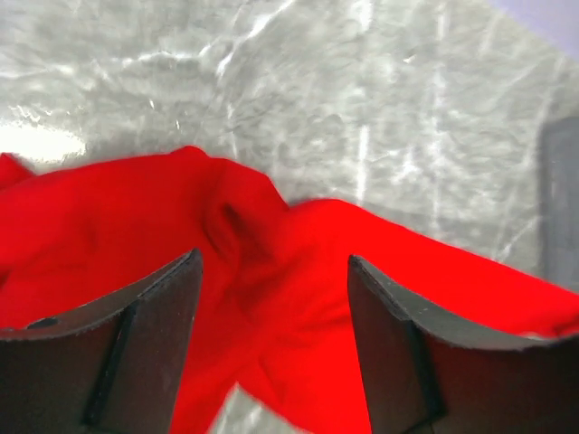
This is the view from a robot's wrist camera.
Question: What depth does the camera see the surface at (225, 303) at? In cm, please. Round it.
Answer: 28 cm.

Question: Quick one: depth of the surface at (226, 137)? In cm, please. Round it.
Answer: 27 cm.

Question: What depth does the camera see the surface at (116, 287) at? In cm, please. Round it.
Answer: 24 cm.

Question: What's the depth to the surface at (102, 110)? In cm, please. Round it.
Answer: 23 cm.

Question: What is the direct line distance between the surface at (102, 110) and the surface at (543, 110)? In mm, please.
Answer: 520 mm.

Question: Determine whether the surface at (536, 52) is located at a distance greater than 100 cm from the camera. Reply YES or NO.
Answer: NO.

